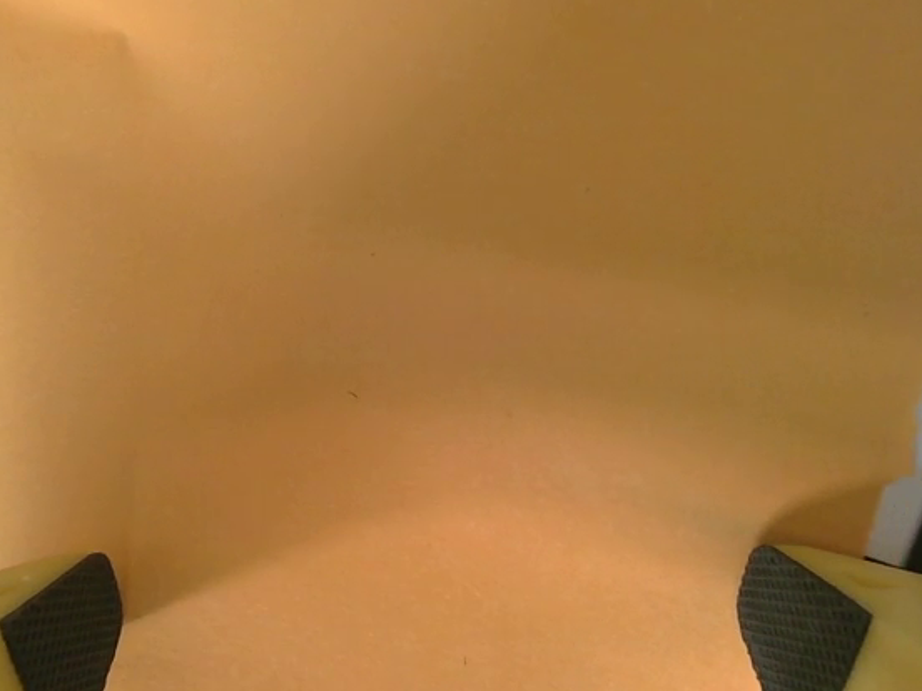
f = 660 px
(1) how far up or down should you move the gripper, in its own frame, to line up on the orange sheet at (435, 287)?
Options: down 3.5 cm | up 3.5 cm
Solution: up 3.5 cm
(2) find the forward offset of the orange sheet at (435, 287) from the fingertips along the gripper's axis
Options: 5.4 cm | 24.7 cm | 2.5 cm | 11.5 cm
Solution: 2.5 cm
